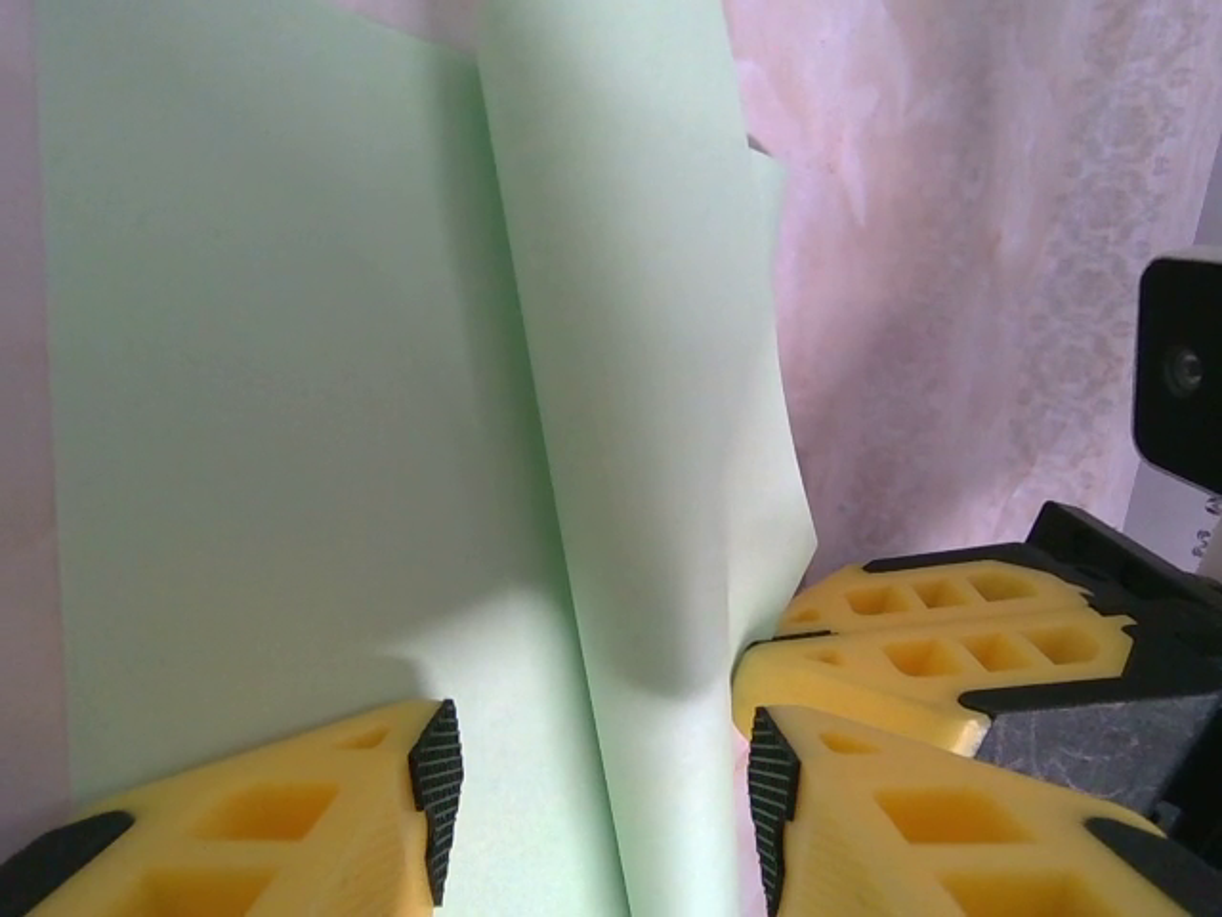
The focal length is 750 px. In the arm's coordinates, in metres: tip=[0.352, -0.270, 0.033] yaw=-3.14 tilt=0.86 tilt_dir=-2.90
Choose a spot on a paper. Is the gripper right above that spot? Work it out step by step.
Paper: at (289, 383)
Where the gripper would land: (511, 687)
Gap right in the image ~ -0.028 m
Gap up in the image ~ 0.046 m
Image right, in the arm's axes = (cos(yaw), sin(yaw)) = (cos(-3.14), sin(-3.14)) = (-1.000, -0.002)
Image up, in the arm's axes = (-sin(yaw), cos(yaw)) = (0.002, -1.000)
Move = gap right * image right + gap up * image up = -0.028 * (-1.000, -0.002) + 0.046 * (0.002, -1.000) = (0.028, -0.046) m
New position = tip + move = (0.352, -0.270) + (0.028, -0.046) = (0.380, -0.316) m
Length of the move = sqrt(0.028**2 + (-0.046)**2) = 0.054 m
Lined up (within 0.02 m)? 0.054 >= 0.02, so no
